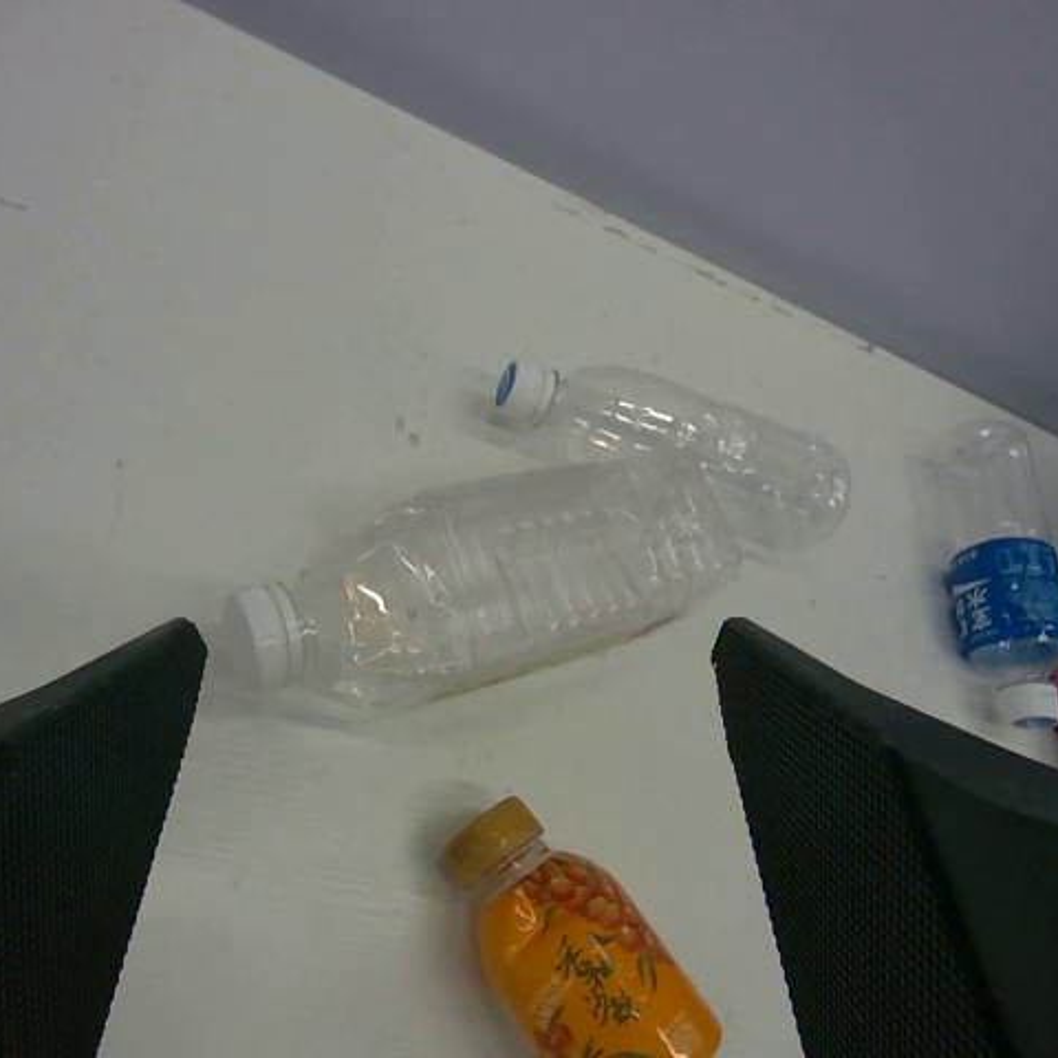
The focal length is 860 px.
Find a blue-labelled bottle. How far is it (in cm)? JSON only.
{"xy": [1006, 574], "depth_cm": 54.5}
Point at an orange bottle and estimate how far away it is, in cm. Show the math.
Pixel: (580, 968)
Opposite edges: (504, 1001), (633, 908)
Apparent size = √((633 - 504)² + (1001 - 908)²) = 159 px
Physical size ≈ 5.8 cm
Depth = focal length · physical size / apparent size = 860 · 5.8 / 159 = 31.4 cm
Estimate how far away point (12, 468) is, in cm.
35.0
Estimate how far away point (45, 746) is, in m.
0.103
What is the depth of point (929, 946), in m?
0.073
